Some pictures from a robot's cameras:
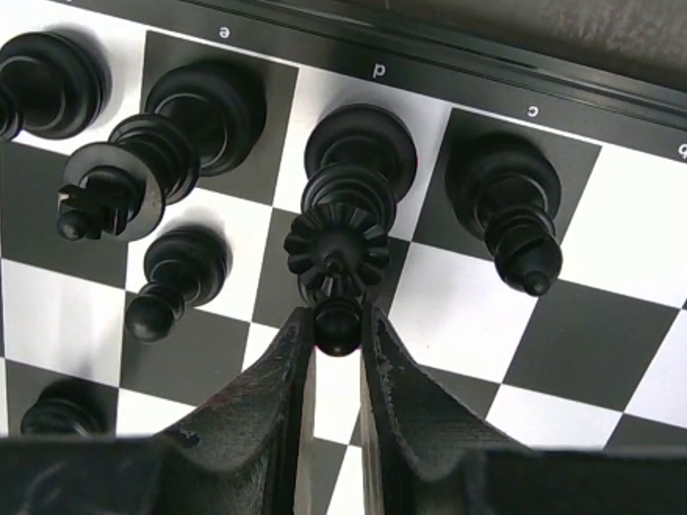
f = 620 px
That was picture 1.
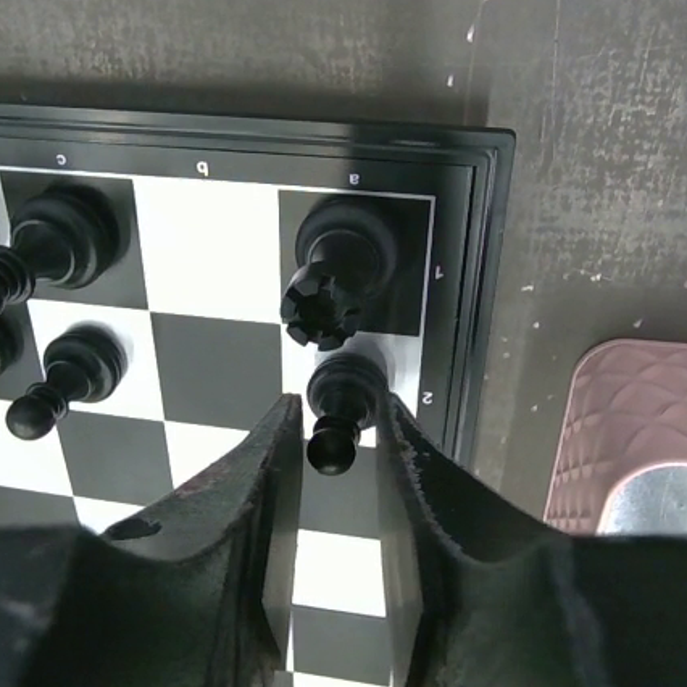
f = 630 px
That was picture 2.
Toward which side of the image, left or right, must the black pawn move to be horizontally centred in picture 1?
right
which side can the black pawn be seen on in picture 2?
left
